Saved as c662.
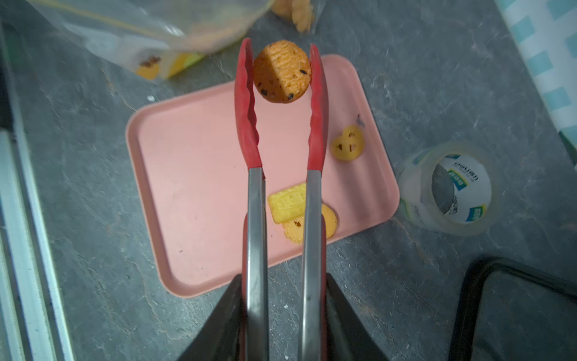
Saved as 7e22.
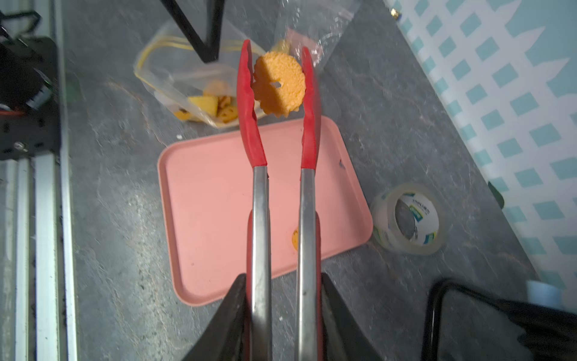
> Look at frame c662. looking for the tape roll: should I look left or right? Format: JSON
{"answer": "right"}
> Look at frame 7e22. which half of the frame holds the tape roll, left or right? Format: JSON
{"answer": "right"}
